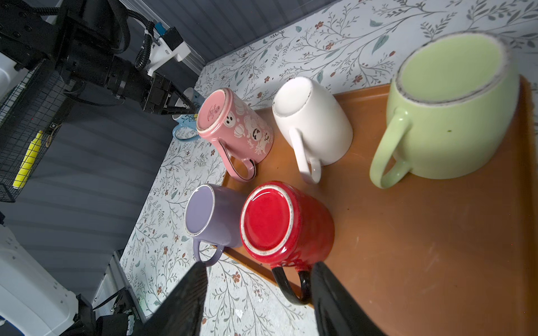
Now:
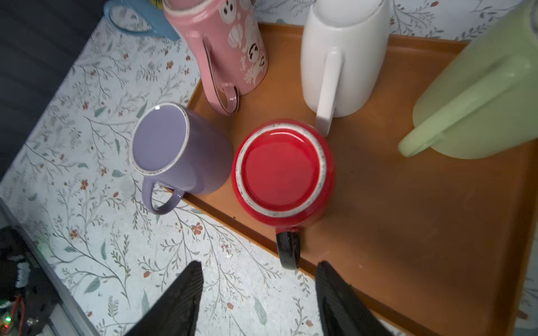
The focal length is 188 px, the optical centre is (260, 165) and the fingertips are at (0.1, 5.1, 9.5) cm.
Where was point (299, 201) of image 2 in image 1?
[279, 240]
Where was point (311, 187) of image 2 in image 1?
[285, 229]
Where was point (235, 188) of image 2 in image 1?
[241, 237]
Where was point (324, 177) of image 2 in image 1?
[292, 220]
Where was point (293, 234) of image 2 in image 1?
[302, 272]
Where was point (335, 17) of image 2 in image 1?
[285, 110]
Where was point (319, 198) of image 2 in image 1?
[291, 236]
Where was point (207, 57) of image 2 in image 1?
[223, 149]
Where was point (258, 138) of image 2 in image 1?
[252, 199]
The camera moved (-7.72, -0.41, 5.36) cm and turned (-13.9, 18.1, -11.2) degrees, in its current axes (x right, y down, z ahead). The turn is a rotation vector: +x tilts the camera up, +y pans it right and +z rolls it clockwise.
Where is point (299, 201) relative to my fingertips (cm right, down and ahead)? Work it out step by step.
Match in image 1: (279, 240)
Lens distortion: small
Without the rotation = (279, 240) rotated by (13.9, -18.1, 11.2) degrees = (209, 189)
Parallax in x = 209 - 299 = -90 px
Pixels from centre = 209 - 260 = -51 px
Depth = (focal length * move right - pixels from centre * move ahead) / parallax = (188 * (-7.72) - (-51) * 5.36) / (-90) = (-1451.36 - (-273.36)) / (-90) = -1178 / (-90) = 13.1 cm
Right of the camera ~ 2.7 cm
Down from the camera ~ 2.3 cm
From the fingertips = (right, down, depth) - fingertips = (2.7, 2.3, 13.1) - (0.1, 5.1, 9.5) = (2.6, -2.8, 3.6) cm
Would the fingertips close on that exact spot? no
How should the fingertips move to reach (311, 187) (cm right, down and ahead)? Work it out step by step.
Match in image 1: (285, 229)
Lens distortion: small
Without the rotation = (285, 229) rotated by (13.9, -18.1, 11.2) degrees = (217, 179)
Parallax in x = 217 - 311 = -94 px
Pixels from centre = 217 - 260 = -43 px
Depth = (focal length * move right - pixels from centre * move ahead) / parallax = (188 * (-7.72) - (-43) * 5.36) / (-94) = (-1451.36 - (-230.48)) / (-94) = -1220.88 / (-94) = 13.0 cm
Right of the camera = (x - centre x) * depth / focal length = (311 - 260) * 13.0 / 188 = 3.5 cm
Down from the camera = (y - centre y) * depth / focal length = (187 - 165) * 13.0 / 188 = 1.5 cm
From the fingertips = (right, down, depth) - fingertips = (3.5, 1.5, 13.0) - (0.1, 5.1, 9.5) = (3.4, -3.6, 3.5) cm
Would the fingertips close on that exact spot? no
